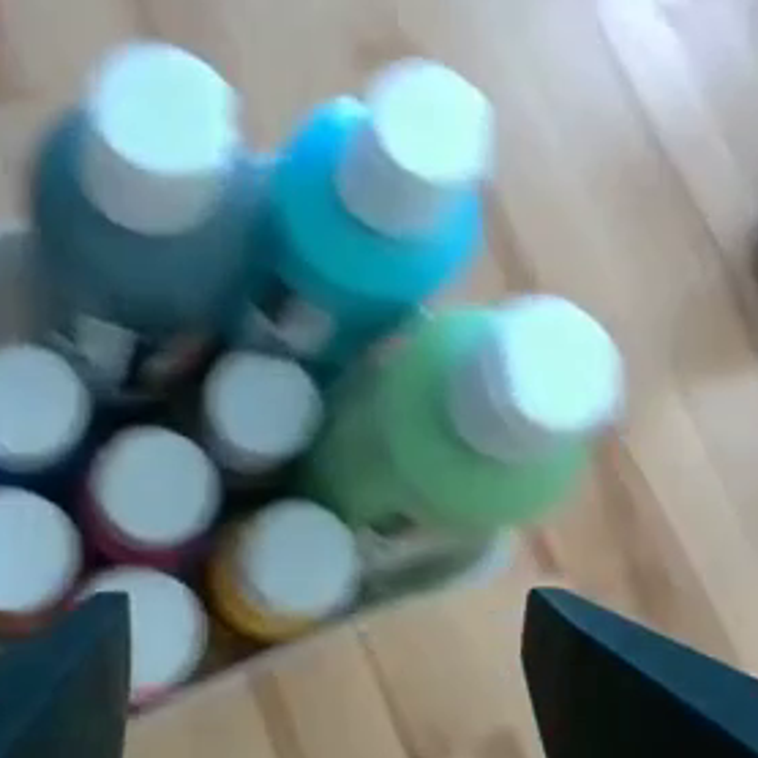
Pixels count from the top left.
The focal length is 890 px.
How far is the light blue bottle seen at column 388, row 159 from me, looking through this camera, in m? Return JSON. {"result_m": 0.172}
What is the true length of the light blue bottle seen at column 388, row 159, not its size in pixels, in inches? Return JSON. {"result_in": 3.0}
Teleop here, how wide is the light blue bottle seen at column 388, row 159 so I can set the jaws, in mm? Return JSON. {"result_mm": 48}
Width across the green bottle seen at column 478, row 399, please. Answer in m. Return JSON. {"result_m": 0.050}
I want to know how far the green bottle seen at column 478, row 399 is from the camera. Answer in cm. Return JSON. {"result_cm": 17.2}
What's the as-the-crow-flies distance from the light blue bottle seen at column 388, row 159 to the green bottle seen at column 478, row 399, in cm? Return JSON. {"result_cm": 4.9}
